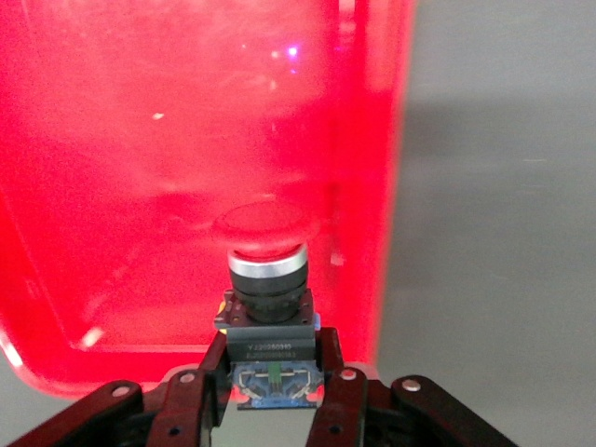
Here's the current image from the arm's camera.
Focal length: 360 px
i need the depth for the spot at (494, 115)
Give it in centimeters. 20.7 centimeters
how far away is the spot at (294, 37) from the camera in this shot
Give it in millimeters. 188 millimeters
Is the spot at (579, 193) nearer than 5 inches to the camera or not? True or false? False
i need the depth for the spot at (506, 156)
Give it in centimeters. 21.9 centimeters
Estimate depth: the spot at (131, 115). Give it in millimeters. 209 millimeters
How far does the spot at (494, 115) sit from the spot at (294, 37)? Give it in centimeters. 12.2 centimeters
